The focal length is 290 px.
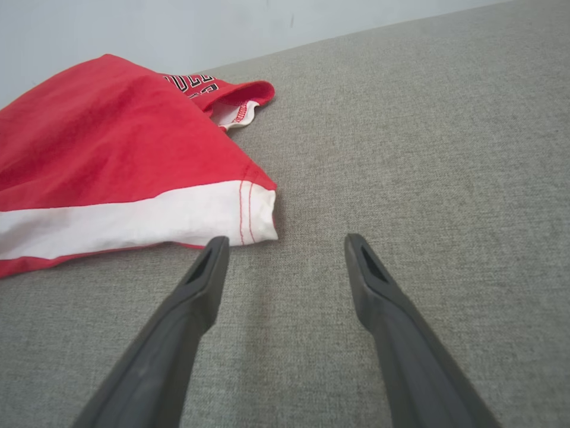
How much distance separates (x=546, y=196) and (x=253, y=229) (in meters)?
0.13

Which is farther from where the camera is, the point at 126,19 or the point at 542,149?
the point at 126,19

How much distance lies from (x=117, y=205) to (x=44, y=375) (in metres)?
0.09

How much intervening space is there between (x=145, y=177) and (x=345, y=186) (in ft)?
0.38

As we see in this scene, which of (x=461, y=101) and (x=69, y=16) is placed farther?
(x=69, y=16)

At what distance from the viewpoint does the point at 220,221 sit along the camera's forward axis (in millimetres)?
138

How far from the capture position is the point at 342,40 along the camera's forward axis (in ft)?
0.97

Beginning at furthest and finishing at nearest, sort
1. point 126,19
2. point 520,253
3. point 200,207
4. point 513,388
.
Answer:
point 126,19 > point 200,207 > point 520,253 > point 513,388

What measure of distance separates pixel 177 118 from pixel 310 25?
1.341ft

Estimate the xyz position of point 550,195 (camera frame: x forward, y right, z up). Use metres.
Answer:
(0.121, 0.117, 0.008)

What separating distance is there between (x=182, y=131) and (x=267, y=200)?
7.8cm

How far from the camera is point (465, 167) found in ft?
0.47

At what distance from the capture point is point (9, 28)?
1.751 ft

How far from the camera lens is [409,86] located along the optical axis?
0.648ft

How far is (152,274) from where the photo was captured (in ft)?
0.52

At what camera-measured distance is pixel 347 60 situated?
25.4 centimetres

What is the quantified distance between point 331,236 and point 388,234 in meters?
0.03

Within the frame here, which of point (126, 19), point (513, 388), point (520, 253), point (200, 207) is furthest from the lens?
point (126, 19)

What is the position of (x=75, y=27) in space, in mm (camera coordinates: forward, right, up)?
(522, -379, 337)

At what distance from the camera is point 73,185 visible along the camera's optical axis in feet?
0.60

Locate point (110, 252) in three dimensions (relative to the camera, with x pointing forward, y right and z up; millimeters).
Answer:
(176, -104, -23)

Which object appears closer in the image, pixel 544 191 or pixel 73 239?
pixel 544 191

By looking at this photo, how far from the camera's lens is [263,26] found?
0.49 metres
